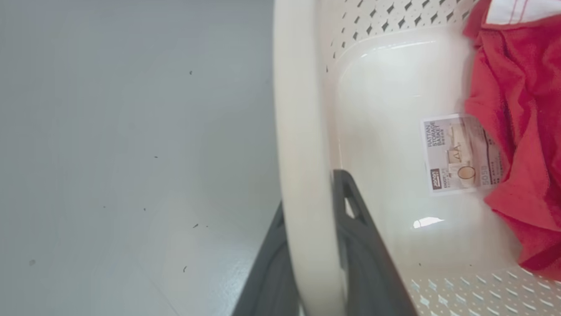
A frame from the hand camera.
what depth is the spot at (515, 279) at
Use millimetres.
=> Somewhere near 183 millimetres.
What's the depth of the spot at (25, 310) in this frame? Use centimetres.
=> That's 23.0 centimetres.
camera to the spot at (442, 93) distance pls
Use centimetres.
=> That's 20.3 centimetres.
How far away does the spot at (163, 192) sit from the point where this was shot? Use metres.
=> Its depth is about 0.223 metres.
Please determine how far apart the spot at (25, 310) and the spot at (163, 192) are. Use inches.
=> approx 4.8 inches
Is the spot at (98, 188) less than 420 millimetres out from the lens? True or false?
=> True.
